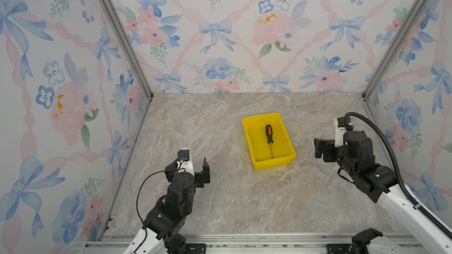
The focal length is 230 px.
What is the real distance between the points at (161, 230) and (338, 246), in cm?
58.4
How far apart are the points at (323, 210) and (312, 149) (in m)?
0.27
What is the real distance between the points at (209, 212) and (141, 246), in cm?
34.8
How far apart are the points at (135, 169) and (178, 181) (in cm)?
46.3
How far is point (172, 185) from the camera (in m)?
0.58
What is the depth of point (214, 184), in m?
0.92
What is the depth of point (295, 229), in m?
0.81
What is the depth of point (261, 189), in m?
0.90
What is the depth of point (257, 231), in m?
0.81
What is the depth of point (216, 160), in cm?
98.1
